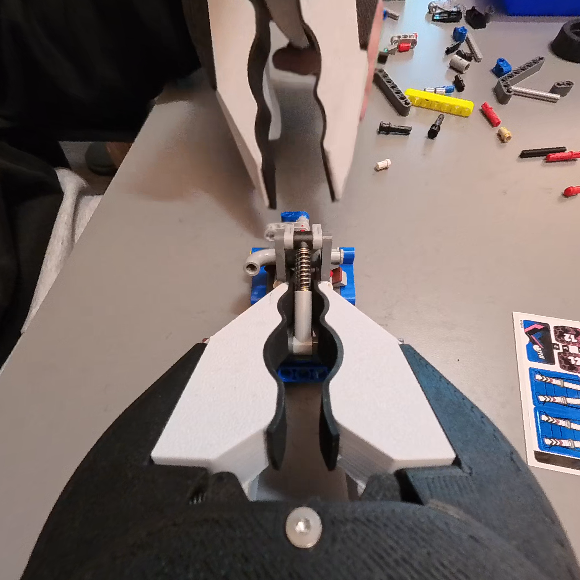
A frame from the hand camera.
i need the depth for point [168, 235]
around 8.3 inches

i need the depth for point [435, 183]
around 8.6 inches

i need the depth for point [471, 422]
around 2.6 inches

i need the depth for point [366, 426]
around 2.6 inches

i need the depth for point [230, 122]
around 6.9 inches

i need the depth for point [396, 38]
around 11.7 inches

